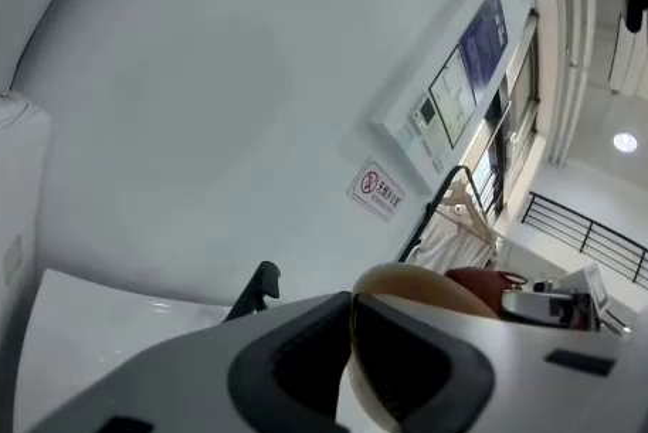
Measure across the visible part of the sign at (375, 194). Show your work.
Real span ≈ 10.8 cm
Edges: (367, 206), (387, 177)
Apparent span = sqrt((387 - 367)^2 + (206 - 177)^2) = 35 px
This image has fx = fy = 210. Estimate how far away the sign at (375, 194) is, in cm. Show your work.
Depth = focal length * real span / apparent span = 210 * 10.8 / 35 = 64.8 cm
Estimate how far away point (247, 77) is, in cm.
30.8
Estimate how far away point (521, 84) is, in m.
2.292
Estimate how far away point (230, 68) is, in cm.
28.5
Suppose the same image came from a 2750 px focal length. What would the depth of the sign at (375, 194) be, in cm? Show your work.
Depth = focal length * real span / apparent span = 2750 * 10.8 / 35 = 848.6 cm
